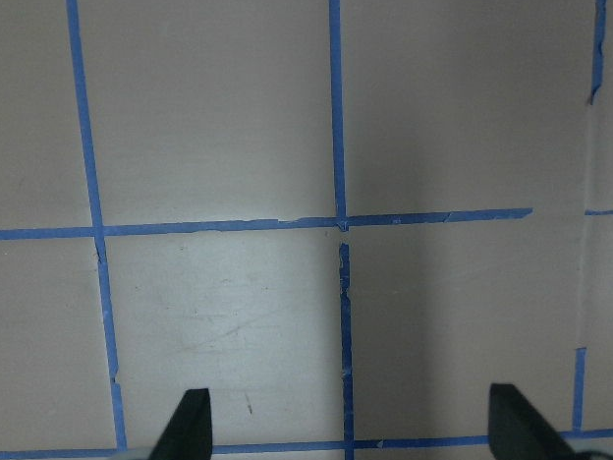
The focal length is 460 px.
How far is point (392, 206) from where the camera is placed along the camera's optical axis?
445 mm

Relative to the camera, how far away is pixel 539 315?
0.46 meters

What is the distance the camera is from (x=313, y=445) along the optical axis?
484 millimetres

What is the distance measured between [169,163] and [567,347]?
17.40 inches

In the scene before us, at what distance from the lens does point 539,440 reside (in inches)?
4.38

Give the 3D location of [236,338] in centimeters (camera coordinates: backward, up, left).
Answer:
(-46.6, -11.1, 7.2)

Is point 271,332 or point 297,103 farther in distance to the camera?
point 271,332

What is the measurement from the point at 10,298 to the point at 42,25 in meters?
0.27

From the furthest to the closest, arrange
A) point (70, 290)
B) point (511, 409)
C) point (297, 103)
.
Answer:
1. point (70, 290)
2. point (297, 103)
3. point (511, 409)

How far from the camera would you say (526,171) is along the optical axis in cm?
43.8

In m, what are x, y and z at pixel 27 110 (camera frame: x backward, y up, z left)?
(-0.434, 0.113, 0.264)

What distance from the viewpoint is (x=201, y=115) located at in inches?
17.05

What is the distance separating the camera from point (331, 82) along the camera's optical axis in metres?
0.43

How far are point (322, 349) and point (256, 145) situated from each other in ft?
0.71

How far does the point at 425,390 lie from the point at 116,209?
0.36 m

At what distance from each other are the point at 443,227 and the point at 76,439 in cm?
44.4

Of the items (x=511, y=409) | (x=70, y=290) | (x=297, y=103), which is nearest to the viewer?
(x=511, y=409)

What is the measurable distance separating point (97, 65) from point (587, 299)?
0.53 meters

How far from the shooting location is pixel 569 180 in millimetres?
439

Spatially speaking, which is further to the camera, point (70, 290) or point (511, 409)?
point (70, 290)

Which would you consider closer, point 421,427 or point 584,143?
point 584,143

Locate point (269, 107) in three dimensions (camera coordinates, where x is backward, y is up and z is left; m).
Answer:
(-0.431, 0.116, 0.035)

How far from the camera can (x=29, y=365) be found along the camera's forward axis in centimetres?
47.2
